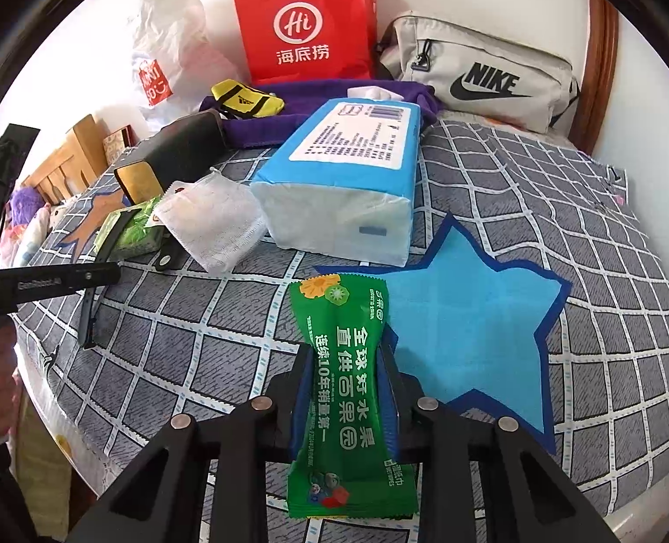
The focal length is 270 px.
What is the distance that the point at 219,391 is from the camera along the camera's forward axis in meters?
0.12

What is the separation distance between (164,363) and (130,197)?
221 millimetres

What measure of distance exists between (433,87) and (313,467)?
0.45m

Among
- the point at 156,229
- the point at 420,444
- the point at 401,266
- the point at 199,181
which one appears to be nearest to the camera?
the point at 420,444

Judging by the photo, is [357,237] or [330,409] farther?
[357,237]

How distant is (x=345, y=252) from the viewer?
165mm

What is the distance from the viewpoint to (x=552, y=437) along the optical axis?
0.08 meters

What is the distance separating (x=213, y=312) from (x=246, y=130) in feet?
0.75

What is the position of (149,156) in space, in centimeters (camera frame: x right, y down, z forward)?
(-17.6, -11.1, 19.4)

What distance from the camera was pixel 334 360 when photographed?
11.5 centimetres

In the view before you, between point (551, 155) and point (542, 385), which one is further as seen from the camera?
point (551, 155)

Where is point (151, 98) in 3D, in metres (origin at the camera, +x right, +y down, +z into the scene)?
(-0.367, -0.349, 0.359)

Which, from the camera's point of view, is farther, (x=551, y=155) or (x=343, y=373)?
(x=551, y=155)

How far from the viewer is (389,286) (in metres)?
0.15

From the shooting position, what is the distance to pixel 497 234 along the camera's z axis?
0.17 meters

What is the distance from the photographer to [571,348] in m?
0.11

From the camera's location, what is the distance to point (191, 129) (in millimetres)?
232

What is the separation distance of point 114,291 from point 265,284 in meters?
0.15

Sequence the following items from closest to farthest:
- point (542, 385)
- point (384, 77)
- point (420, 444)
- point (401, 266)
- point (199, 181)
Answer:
point (420, 444), point (542, 385), point (401, 266), point (199, 181), point (384, 77)

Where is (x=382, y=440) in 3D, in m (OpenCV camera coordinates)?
(0.019, 0.069, 0.093)

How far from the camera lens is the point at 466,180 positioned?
215 millimetres

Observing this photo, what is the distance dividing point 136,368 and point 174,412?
0.05 m
